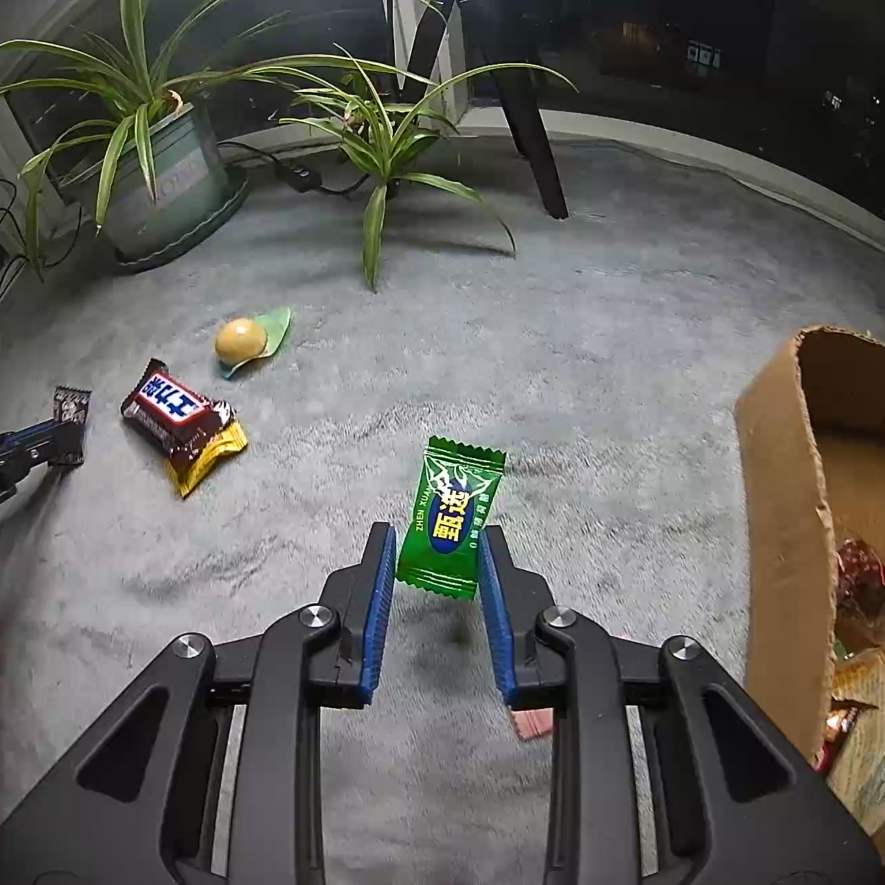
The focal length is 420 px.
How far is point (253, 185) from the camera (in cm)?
32.7
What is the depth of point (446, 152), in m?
0.30
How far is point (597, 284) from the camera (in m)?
0.21
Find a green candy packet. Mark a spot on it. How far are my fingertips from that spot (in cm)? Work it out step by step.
Where the fingertips would meet: at (434, 546), depth ≈ 12.9 cm
Green candy packet: at (461, 474), depth ≈ 12.8 cm
Forward = object depth − fingertip depth = 12.8 − 12.9 = -0.1 cm
Right of the fingertips ≈ 0.8 cm
Down from the fingertips ≈ -2.3 cm
Distance = √(forward² + right² + down²) = √((-0.1)² + 0.8² + (-2.3)²) = 2.4 cm
